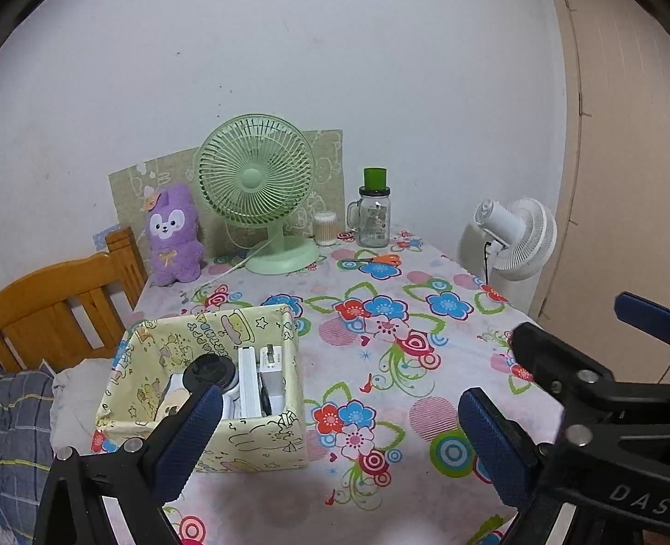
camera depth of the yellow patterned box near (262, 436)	18 centimetres.
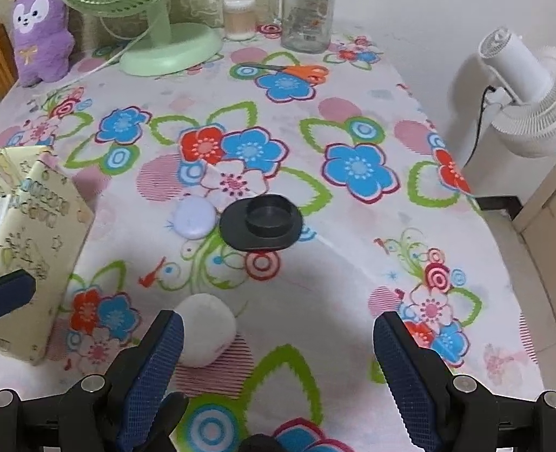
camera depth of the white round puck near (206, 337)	21 centimetres.
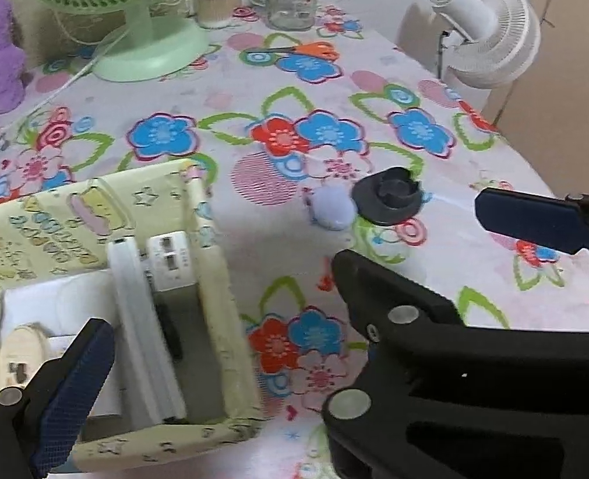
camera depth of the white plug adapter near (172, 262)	21 centimetres.
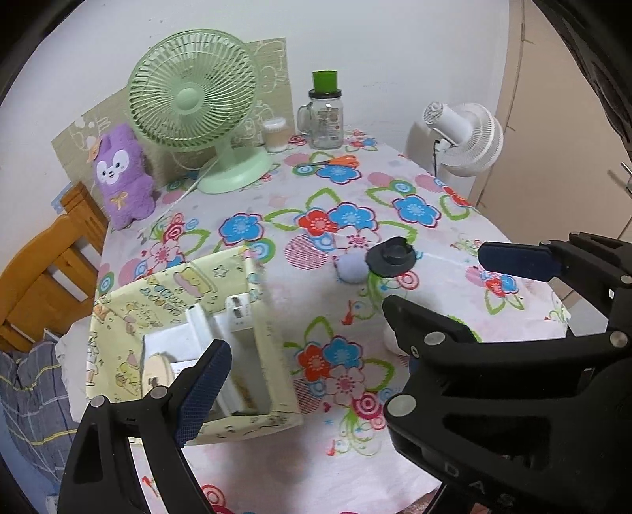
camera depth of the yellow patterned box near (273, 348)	16 centimetres.
